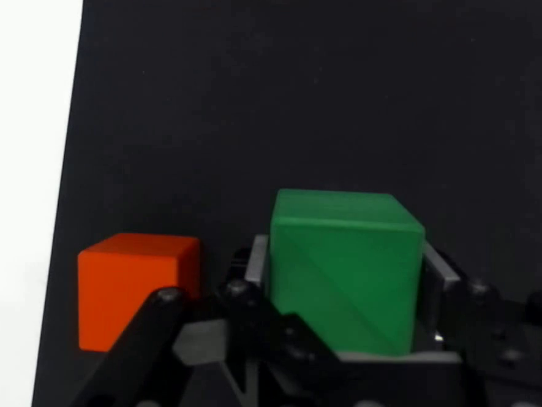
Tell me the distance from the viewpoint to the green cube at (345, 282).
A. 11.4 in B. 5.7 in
B.
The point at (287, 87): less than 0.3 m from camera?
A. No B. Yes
B.
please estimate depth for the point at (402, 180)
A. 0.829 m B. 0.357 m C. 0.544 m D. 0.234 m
D.
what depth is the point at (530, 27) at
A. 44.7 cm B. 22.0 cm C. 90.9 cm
B.
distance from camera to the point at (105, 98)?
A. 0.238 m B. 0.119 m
A.
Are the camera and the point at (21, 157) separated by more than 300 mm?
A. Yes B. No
B.
